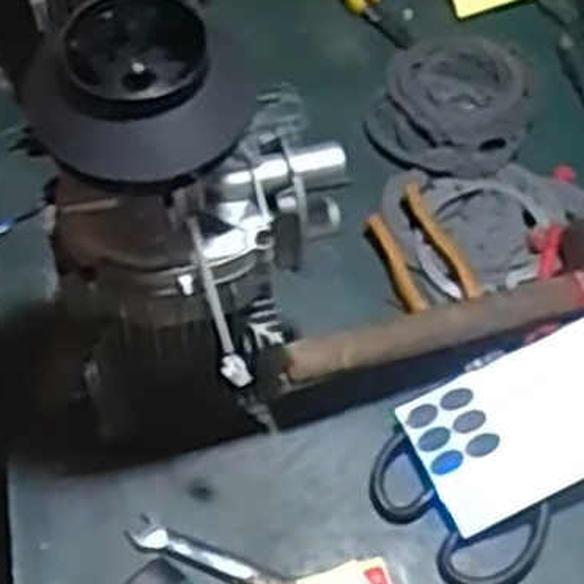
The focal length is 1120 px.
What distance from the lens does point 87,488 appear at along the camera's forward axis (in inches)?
29.58

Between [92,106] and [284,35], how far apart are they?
50.3cm

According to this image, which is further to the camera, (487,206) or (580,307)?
(487,206)

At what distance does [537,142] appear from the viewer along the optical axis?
88.3 cm

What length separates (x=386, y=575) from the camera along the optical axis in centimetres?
72.7

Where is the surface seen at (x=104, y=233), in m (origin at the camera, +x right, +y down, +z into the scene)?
(-0.100, -0.031, 0.597)

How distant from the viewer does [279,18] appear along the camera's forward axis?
3.225 ft

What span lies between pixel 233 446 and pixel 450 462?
14.8cm

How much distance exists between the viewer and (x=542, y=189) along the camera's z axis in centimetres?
86.3

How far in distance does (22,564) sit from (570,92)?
56.7 centimetres

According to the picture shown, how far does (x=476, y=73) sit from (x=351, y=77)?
0.336 feet

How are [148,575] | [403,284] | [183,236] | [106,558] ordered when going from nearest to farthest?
[183,236], [148,575], [106,558], [403,284]

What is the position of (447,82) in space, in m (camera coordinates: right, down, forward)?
(0.127, -0.171, 0.918)

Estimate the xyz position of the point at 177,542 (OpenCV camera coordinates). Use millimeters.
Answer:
(-75, 162, 730)

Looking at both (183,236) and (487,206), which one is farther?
(487,206)

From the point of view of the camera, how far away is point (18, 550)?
0.718 m

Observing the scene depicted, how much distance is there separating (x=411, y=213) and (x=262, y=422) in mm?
201

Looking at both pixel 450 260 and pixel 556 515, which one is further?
pixel 450 260

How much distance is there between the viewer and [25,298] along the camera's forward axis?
0.834 m

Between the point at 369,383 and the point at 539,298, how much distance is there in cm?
13.2

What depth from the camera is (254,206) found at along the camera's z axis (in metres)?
0.610

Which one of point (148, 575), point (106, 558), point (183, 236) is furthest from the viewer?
point (106, 558)

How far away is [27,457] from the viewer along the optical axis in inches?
30.45
